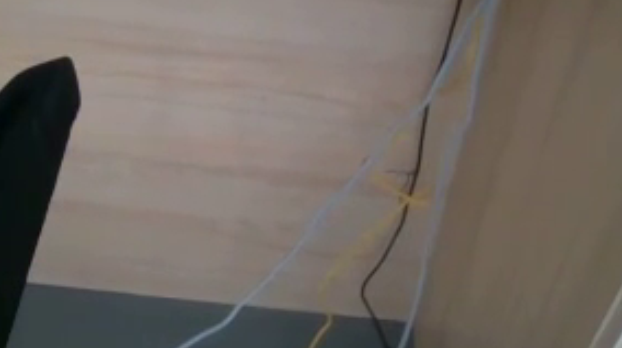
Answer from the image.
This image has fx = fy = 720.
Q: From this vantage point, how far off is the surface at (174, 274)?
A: about 121.0 centimetres
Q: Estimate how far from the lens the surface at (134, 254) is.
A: about 118.8 centimetres
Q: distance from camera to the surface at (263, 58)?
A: about 91.0 centimetres
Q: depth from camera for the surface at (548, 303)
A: about 60.5 centimetres
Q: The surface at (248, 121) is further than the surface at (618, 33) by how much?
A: about 47.8 centimetres
